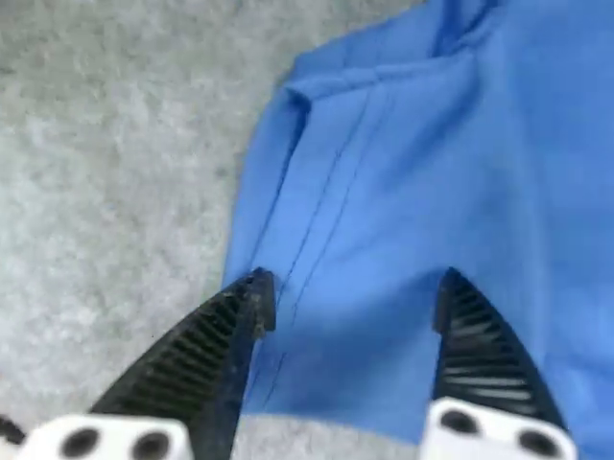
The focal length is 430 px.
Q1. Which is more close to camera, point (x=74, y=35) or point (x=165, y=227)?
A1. point (x=74, y=35)

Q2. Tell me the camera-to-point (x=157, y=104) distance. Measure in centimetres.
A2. 11.1

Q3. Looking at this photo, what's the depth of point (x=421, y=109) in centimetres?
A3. 11.0

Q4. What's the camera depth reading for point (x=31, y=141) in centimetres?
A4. 11.6

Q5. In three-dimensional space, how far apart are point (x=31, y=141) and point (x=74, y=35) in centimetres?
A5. 3.1

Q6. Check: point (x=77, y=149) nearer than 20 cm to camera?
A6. Yes.

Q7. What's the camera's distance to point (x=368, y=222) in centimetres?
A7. 12.4

